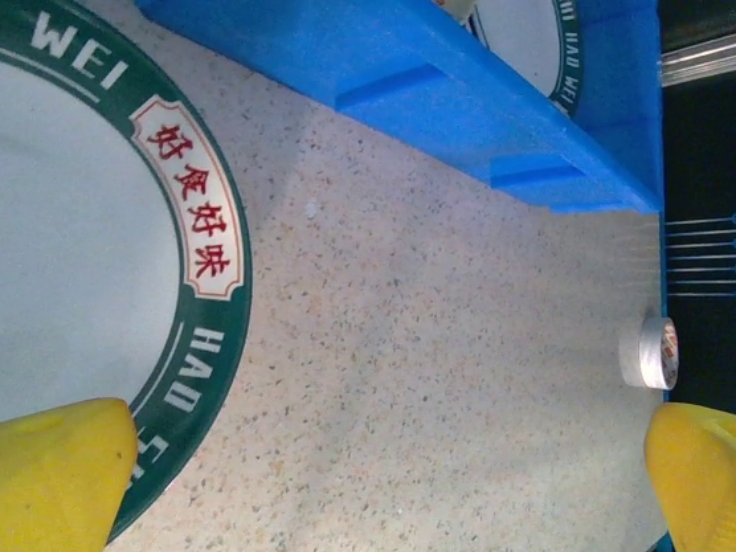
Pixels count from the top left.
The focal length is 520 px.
The gripper's remaining advance to be level with the plate at <78, 254> is 8 centimeters.
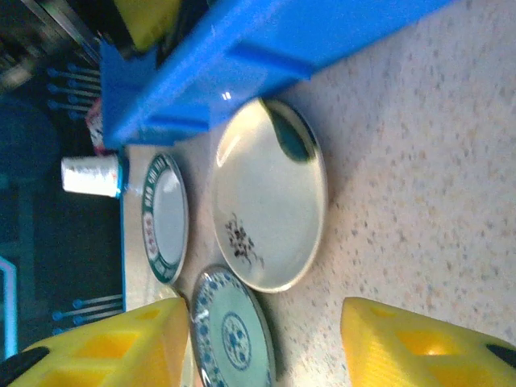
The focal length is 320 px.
The gripper's remaining advance to be level with the teal-patterned plate at <230, 330> is 16 centimeters.
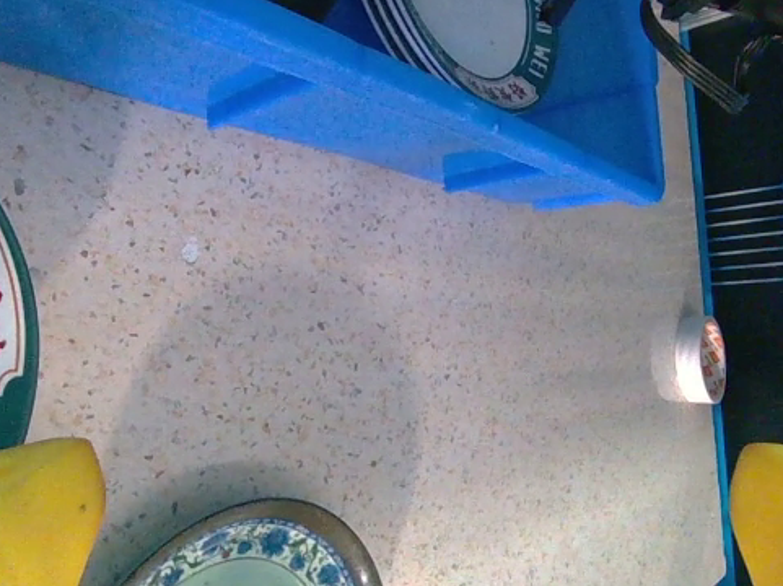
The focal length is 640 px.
The gripper's remaining advance to be level with the teal-patterned plate at <251, 577> is 9 centimeters.
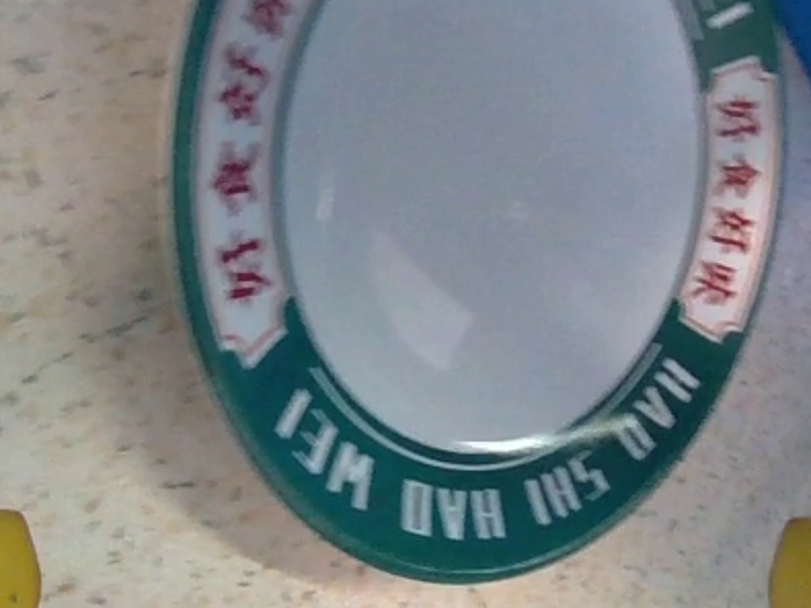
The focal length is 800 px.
The gripper's remaining advance to be level with the green-rimmed white plate at <483, 161> is 10 centimeters.
